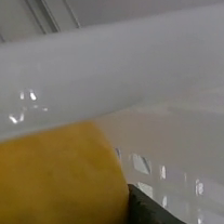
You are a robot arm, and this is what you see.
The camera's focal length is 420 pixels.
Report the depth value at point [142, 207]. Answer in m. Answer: It's roughly 0.120 m from the lens.
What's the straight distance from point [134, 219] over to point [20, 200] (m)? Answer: Somewhere around 0.034 m.
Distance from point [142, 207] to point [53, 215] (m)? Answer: approx 0.025 m
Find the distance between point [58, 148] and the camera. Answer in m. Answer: The camera is 0.127 m from point [58, 148].
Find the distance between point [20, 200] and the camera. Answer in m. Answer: Point [20, 200] sits about 0.117 m away.
